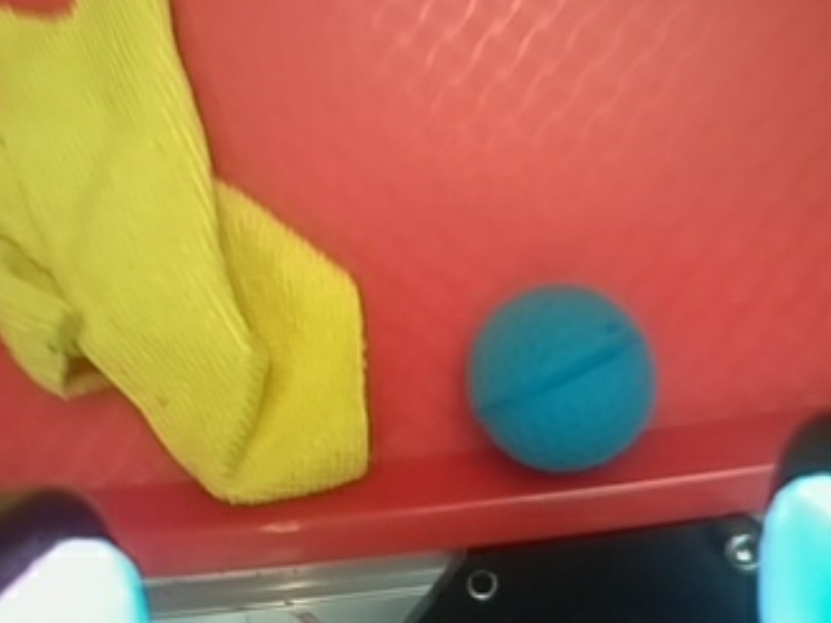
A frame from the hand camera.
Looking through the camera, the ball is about 17.5cm away.
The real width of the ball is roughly 4.0cm.
